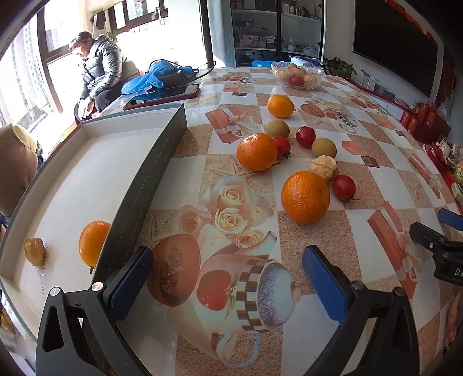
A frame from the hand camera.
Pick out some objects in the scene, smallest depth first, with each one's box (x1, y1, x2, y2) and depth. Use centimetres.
- orange fruit: [78, 220, 111, 268], 8.8 cm
- orange fruit: [281, 170, 330, 224], 10.7 cm
- red cherry tomato: [332, 175, 356, 202], 12.5 cm
- dried physalis fruit: [307, 155, 339, 183], 13.2 cm
- orange fruit: [236, 133, 278, 172], 14.0 cm
- brown round fruit: [312, 138, 337, 158], 15.4 cm
- red cherry tomato: [271, 135, 291, 160], 15.8 cm
- red cherry tomato: [295, 126, 316, 148], 17.0 cm
- brown round fruit: [265, 119, 290, 138], 17.6 cm
- orange fruit: [267, 95, 295, 118], 20.8 cm
- clear plastic bowl: [271, 62, 324, 90], 28.5 cm
- red cherry tomato: [287, 75, 304, 86], 29.8 cm
- smartphone: [123, 84, 199, 110], 30.1 cm
- blue plastic bag: [121, 60, 196, 94], 31.9 cm
- green potted plant: [323, 57, 357, 80], 131.4 cm

